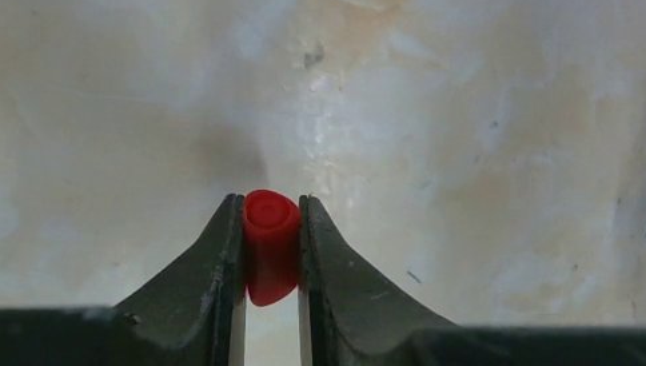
The surface at (x=531, y=277) or the surface at (x=106, y=34): which one is nearer the camera? Reply in plain English. Looks like the surface at (x=106, y=34).
Does the surface at (x=533, y=50) lie farther from the camera than the surface at (x=409, y=317)? True or false? True.
Estimate the camera's range to the surface at (x=170, y=6). Reply in plain English. About 14.0 centimetres.
Give me the depth of the surface at (x=94, y=202). Reply in plain English. It's about 15.1 centimetres away.
Between the surface at (x=106, y=34) and the surface at (x=531, y=277), how far is it? Reply in plain English. approx 16.6 centimetres
what depth is the surface at (x=23, y=189) at
Reply in plain English. Its depth is about 14.3 centimetres.
